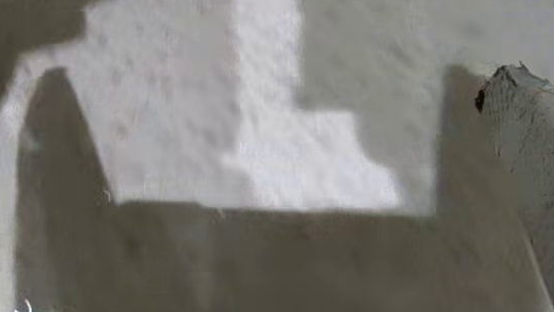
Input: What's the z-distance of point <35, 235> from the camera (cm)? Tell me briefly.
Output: It's 14.6 cm away.
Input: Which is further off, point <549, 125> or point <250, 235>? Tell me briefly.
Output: Point <250, 235> is further away.
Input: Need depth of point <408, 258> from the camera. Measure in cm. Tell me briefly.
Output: The depth is 14.3 cm.
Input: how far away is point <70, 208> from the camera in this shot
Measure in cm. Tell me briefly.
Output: Roughly 14.8 cm from the viewpoint.
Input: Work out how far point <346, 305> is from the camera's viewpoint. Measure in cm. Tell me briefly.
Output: Estimated at 14.2 cm.
